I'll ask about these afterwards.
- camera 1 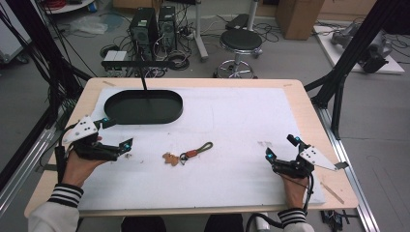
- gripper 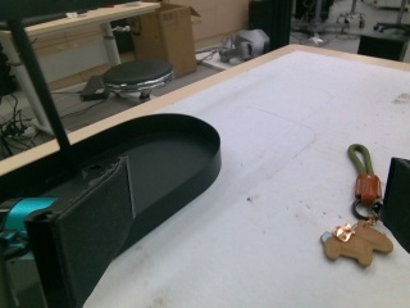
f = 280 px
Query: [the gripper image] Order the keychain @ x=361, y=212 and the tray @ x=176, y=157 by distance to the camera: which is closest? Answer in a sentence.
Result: Of the keychain @ x=361, y=212 and the tray @ x=176, y=157, nearest the camera position is the keychain.
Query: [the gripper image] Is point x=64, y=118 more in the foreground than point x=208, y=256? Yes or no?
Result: no
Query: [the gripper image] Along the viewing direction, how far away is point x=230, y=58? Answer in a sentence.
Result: The distance between the lens and point x=230, y=58 is 262.2 cm.
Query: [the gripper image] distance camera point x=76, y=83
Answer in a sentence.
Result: The estimated depth of point x=76, y=83 from the camera is 248.8 cm.
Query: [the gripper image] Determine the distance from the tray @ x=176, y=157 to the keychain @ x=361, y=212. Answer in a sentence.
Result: The tray @ x=176, y=157 and the keychain @ x=361, y=212 sit about 21.8 cm from each other.
